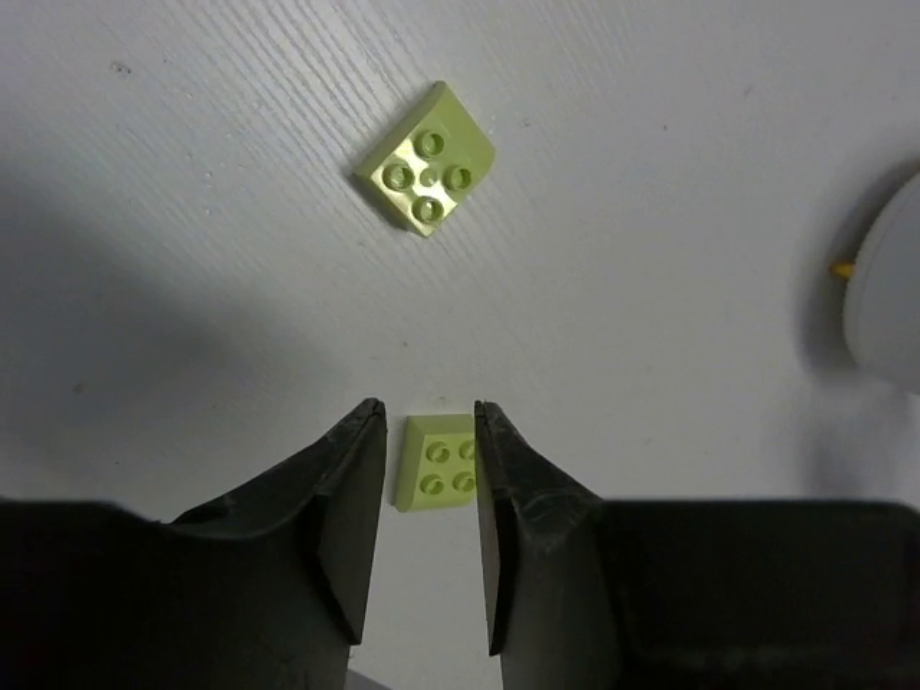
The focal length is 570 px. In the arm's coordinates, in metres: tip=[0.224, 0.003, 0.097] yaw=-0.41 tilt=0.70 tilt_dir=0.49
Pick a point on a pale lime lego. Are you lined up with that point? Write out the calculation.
Pale lime lego: at (437, 465)
Going straight down, the gripper lands at: (334, 323)
Offset right in the picture: about 0.036 m
Offset up in the picture: about -0.065 m
Picture right, in the arm's axes = (cos(yaw), sin(yaw)) = (cos(-0.41), sin(-0.41)) = (0.917, -0.399)
Picture up, in the arm's axes = (-sin(yaw), cos(yaw)) = (0.399, 0.917)
Move = offset right * picture right + offset up * picture up = 0.036 * (0.917, -0.399) + (-0.065) * (0.399, 0.917) = (0.007, -0.074) m
New position = tip + move = (0.224, 0.003) + (0.007, -0.074) = (0.231, -0.071) m
Length of the move = sqrt(0.007^2 + (-0.074)^2) = 0.074 m
Lined up (within 0.02 m)? 0.074 >= 0.02, so no
